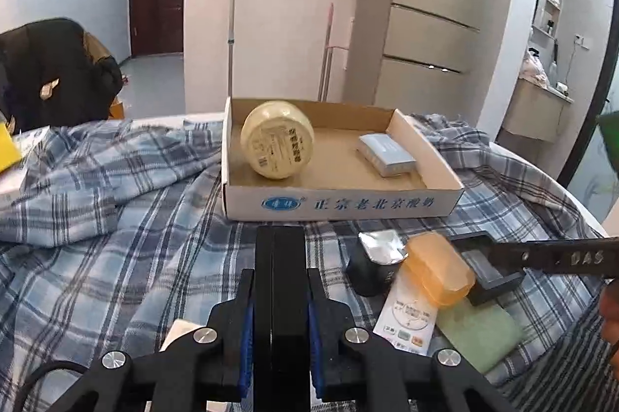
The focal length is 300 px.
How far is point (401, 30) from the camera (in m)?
1.101
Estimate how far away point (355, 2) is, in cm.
139.6
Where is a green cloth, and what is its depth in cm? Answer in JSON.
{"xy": [478, 334], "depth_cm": 17.3}
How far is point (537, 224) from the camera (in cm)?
29.4
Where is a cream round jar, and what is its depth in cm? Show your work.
Pixel: (278, 140)
Edge pixels: (250, 166), (304, 113)
Size in the image = sqrt((304 - 250)**2 + (166 - 113)**2) = 76 px
True size ~ 7.2 cm
Distance = focal length * true size / size in the image = 300 * 7.2 / 76 = 28.4 cm
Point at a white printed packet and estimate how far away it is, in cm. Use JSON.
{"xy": [408, 317], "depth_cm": 17.9}
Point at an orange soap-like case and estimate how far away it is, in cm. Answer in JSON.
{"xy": [441, 268], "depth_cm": 18.9}
